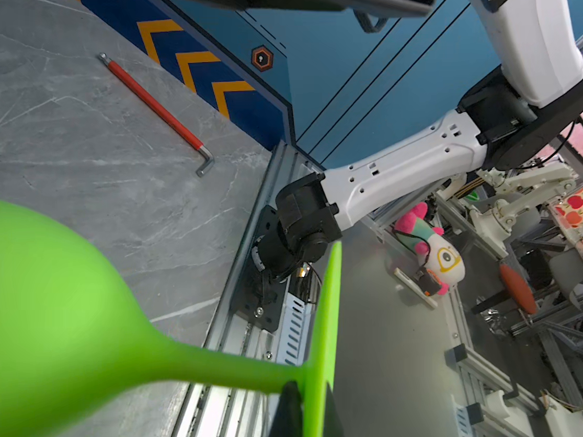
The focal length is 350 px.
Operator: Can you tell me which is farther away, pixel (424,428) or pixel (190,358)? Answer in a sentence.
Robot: Pixel (424,428) is farther.
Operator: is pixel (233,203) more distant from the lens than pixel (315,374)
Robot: yes
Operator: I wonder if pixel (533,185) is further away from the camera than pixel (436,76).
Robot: yes
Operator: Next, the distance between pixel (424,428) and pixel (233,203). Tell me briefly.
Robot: Estimated: 444 mm.
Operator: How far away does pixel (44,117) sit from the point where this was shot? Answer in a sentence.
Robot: I'd say 434 mm.
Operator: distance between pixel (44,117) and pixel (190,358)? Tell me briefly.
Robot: Close to 448 mm.
